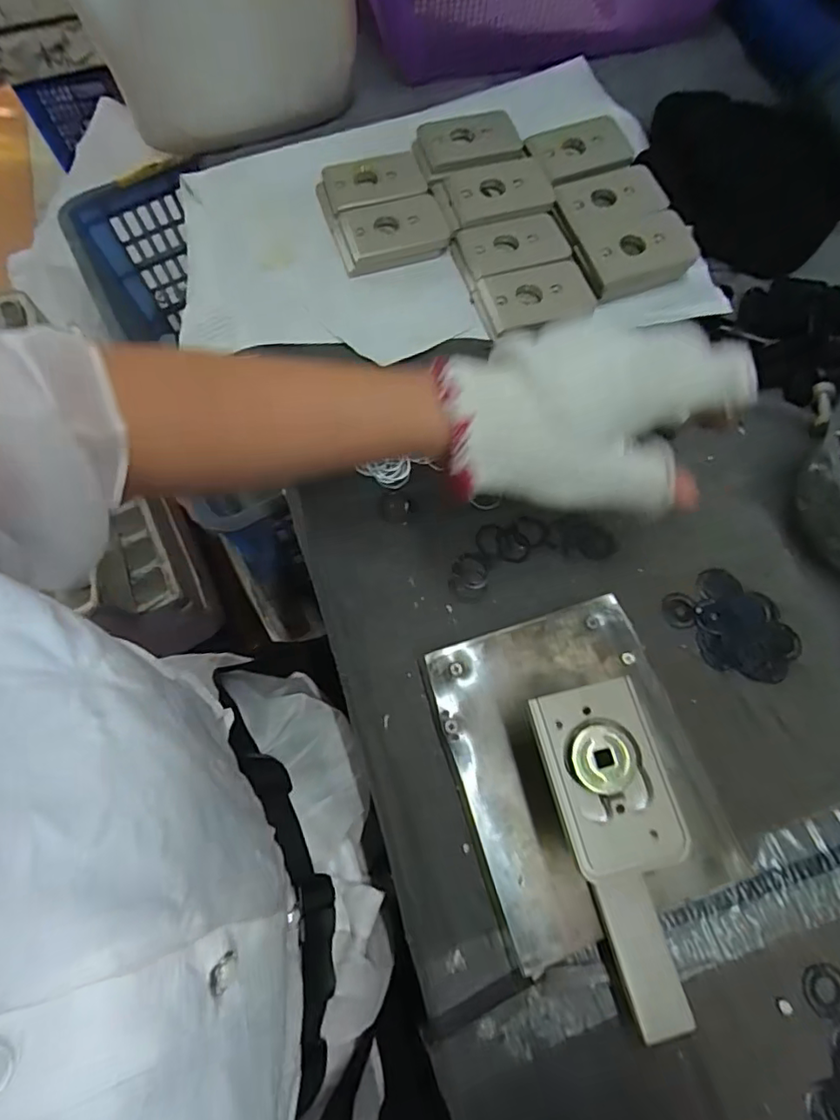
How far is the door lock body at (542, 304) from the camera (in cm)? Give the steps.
Edge pixels: (478, 312), (588, 284)
Actual size ≈ 8.4 cm
Size in pixels = sqrt((588 - 478)^2 + (312 - 284)^2) = 114 px
Focal length ≈ 560 px
Depth = focal length * actual size / size in pixels = 560 * 8.4 / 114 = 41.3 cm
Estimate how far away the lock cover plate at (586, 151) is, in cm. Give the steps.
Edge pixels: (537, 161), (625, 135)
Actual size ≈ 7.4 cm
Size in pixels = sqrt((625 - 537)^2 + (161 - 135)^2) = 92 px
Depth = focal length * actual size / size in pixels = 560 * 7.4 / 92 = 45.0 cm
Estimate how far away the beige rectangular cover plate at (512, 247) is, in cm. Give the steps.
Edge pixels: (455, 259), (562, 233)
Actual size ≈ 8.4 cm
Size in pixels = sqrt((562 - 455)^2 + (259 - 233)^2) = 110 px
Depth = focal length * actual size / size in pixels = 560 * 8.4 / 110 = 42.8 cm
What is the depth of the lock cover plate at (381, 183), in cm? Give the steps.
Edge pixels: (325, 193), (419, 169)
Actual size ≈ 7.8 cm
Size in pixels = sqrt((419 - 325)^2 + (193 - 169)^2) = 97 px
Depth = focal length * actual size / size in pixels = 560 * 7.8 / 97 = 45.0 cm
